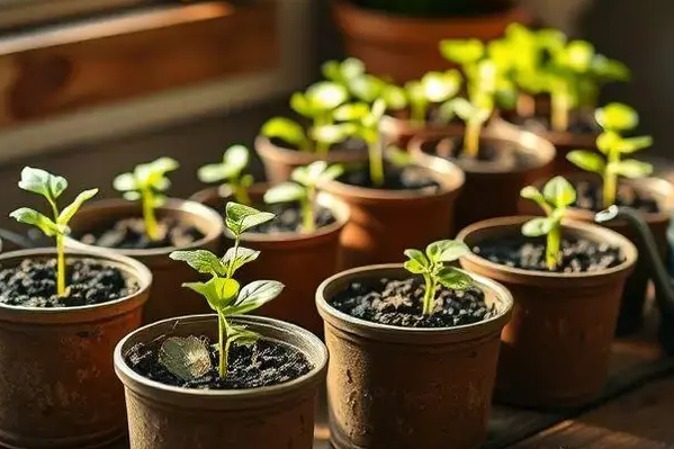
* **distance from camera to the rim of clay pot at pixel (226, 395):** 1.18 m
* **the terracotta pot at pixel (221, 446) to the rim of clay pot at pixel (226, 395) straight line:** 0.03 m
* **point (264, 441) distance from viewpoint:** 1.20 m
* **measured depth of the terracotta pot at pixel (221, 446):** 1.20 m
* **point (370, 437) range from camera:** 1.30 m
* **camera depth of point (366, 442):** 1.31 m
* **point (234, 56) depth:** 1.82 m
